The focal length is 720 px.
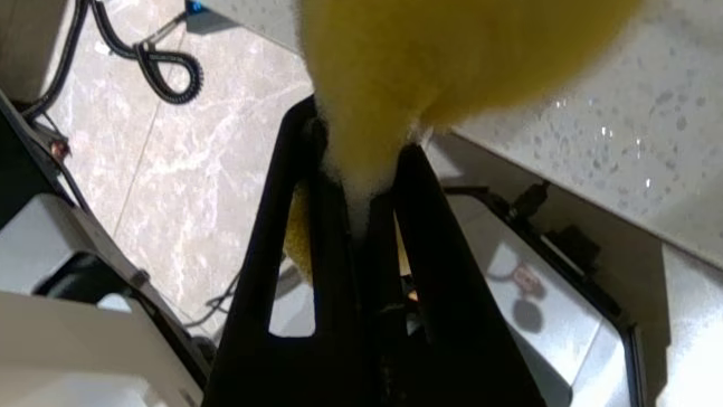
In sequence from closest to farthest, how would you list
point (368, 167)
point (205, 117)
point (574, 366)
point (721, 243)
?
1. point (368, 167)
2. point (721, 243)
3. point (574, 366)
4. point (205, 117)

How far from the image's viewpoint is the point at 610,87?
11.18 inches

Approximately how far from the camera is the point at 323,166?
0.376 ft

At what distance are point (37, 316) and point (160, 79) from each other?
128.0 centimetres

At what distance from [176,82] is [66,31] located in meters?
0.395

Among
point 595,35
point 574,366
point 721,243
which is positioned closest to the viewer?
point 595,35

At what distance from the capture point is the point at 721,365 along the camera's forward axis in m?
1.089

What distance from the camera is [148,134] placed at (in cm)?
156.2

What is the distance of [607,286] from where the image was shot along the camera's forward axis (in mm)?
1145

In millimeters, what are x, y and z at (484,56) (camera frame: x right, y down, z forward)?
(20, -24, 121)

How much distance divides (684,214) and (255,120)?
1.212 meters

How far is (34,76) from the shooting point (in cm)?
173.9

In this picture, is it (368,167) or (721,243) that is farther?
(721,243)

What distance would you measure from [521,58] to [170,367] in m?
0.344

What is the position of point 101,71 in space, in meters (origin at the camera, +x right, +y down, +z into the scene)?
(-0.615, -0.310, 1.622)

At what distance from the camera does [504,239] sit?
963 millimetres

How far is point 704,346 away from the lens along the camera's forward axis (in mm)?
1096

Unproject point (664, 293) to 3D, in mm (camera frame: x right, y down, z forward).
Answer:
(433, 128, 1117)

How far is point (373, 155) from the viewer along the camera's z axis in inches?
4.35

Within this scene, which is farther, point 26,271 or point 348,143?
point 26,271

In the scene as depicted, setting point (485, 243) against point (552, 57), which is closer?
point (552, 57)

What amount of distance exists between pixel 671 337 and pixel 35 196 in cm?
94.8

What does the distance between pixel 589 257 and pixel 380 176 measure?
109.5 cm
